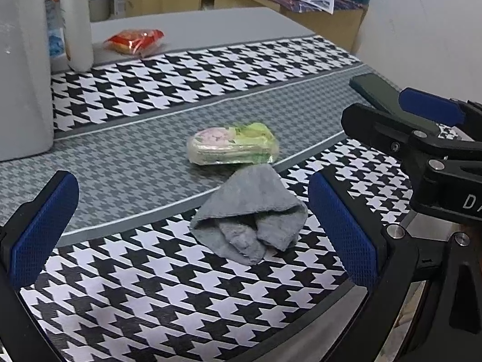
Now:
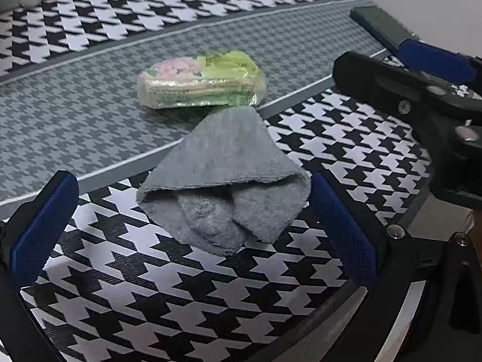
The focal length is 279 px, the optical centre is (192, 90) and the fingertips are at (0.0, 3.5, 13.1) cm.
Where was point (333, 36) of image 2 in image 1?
[334, 104]
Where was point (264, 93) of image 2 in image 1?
[277, 154]
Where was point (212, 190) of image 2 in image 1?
[244, 218]
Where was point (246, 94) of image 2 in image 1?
[265, 155]
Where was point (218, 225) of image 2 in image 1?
[248, 240]
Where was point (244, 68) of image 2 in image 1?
[264, 136]
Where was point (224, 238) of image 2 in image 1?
[251, 250]
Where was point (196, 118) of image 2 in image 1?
[227, 172]
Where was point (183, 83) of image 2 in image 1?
[221, 147]
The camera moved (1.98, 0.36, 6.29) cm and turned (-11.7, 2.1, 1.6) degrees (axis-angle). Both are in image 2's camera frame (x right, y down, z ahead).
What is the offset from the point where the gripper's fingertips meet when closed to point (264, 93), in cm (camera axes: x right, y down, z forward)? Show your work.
Same point in image 1: (277, 154)
Lens distortion: small
Corrected for the turn = (277, 154) rotated by (11.7, -2.1, -1.6) degrees = (265, 93)
Parallax in x = 265 - 264 = 1 px, too small to triangulate
Depth ~ 15.9 cm
Right of the camera = (x - centre x) * depth / focal length = (264 - 192) * 15.9 / 279 = 4.1 cm
Down from the camera = (y - centre y) * depth / focal length = (93 - 90) * 15.9 / 279 = 0.2 cm
Offset = (right, down, depth) - fingertips = (4.1, 0.2, 15.9) - (0.0, 3.5, 13.1) = (4.1, -3.3, 2.8) cm
Between the fingers? no
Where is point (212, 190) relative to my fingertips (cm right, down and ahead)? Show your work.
Same point in image 1: (244, 218)
Lens distortion: too large to triangulate
Depth ~ 12.0 cm
Right of the camera ~ 0.9 cm
Down from the camera ~ 4.5 cm
Offset = (right, down, depth) - fingertips = (0.9, 4.5, 12.0) - (0.0, 3.5, 13.1) = (0.9, 1.0, -1.1) cm
Between the fingers? yes
